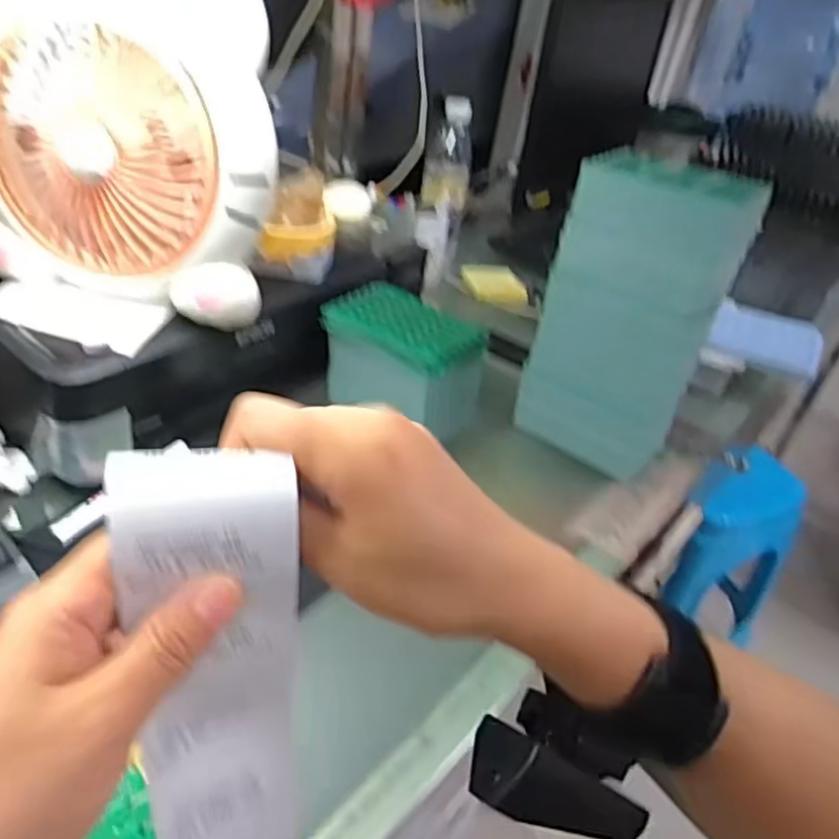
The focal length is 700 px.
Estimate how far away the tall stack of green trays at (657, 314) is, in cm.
66.0
